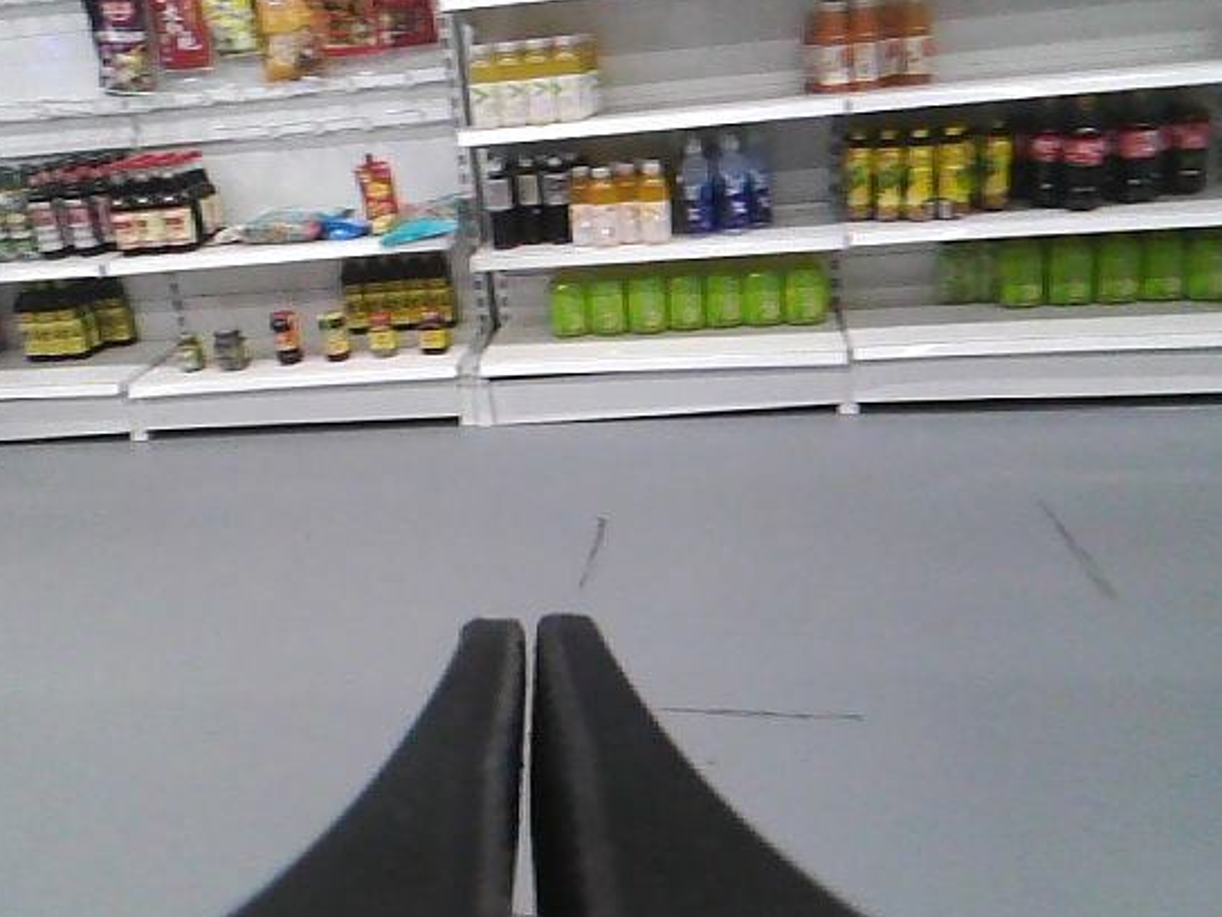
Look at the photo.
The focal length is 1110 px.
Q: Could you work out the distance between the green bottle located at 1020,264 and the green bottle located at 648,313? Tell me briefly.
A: Just about 34.5 inches.
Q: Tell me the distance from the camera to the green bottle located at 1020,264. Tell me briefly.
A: 103.4 inches.
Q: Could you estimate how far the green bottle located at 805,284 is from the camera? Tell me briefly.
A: Maybe 105.7 inches.
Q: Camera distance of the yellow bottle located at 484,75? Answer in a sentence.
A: I'd say 94.0 inches.
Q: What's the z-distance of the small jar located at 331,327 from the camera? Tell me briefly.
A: Roughly 108.3 inches.
